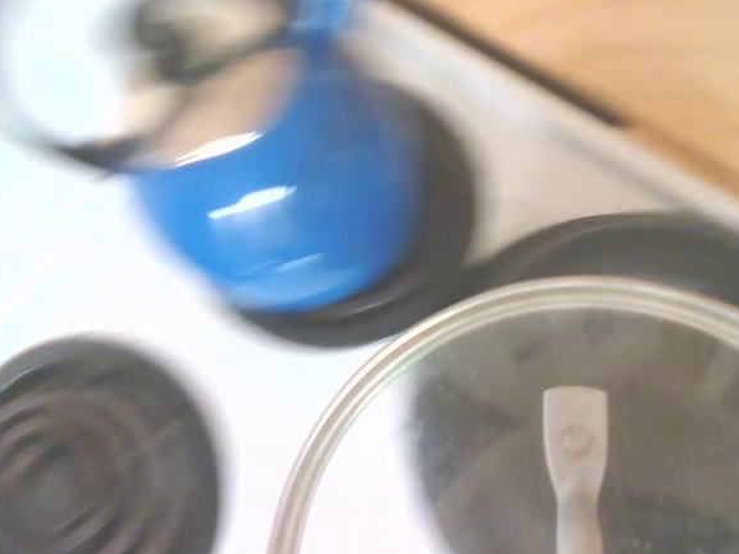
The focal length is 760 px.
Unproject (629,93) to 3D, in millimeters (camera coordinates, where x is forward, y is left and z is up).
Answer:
(479, -163, 115)

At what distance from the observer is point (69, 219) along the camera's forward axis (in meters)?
0.523

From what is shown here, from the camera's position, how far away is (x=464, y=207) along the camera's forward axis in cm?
46.5

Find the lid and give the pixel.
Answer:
[480, 412]

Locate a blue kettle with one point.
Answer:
(291, 207)

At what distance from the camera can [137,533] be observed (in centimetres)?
42.8

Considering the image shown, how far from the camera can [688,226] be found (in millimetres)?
430

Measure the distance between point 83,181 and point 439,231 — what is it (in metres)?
0.253

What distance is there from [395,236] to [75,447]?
226 millimetres

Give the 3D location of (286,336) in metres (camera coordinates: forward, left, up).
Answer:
(0.456, 0.050, -0.035)

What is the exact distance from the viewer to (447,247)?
1.486 feet

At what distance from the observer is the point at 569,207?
46.1 centimetres

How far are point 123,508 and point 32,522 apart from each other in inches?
2.27

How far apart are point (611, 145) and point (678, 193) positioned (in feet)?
0.165

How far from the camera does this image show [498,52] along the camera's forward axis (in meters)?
0.507

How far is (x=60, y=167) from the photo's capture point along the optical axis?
538 millimetres
